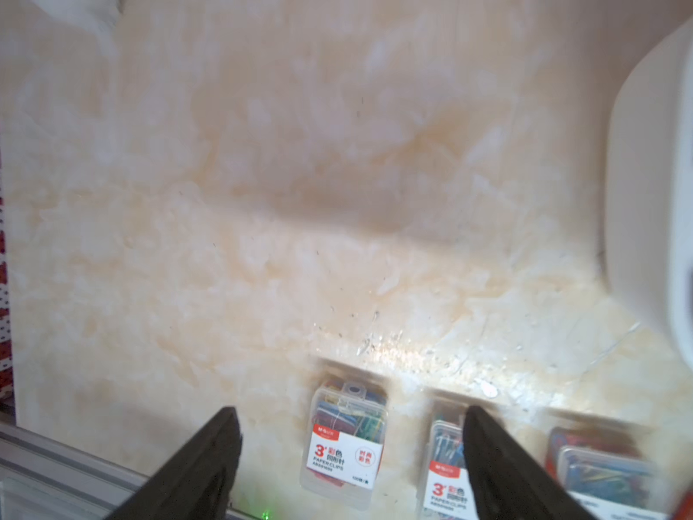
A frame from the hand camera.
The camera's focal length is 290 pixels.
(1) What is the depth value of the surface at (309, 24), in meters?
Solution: 0.181
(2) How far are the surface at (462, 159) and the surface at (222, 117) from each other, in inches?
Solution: 6.4
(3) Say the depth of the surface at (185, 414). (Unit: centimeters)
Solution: 24.9
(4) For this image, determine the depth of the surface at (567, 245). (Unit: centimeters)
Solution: 16.9
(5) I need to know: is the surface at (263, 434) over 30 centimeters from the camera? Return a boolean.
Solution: false
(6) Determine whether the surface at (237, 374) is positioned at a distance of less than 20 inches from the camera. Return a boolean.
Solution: true
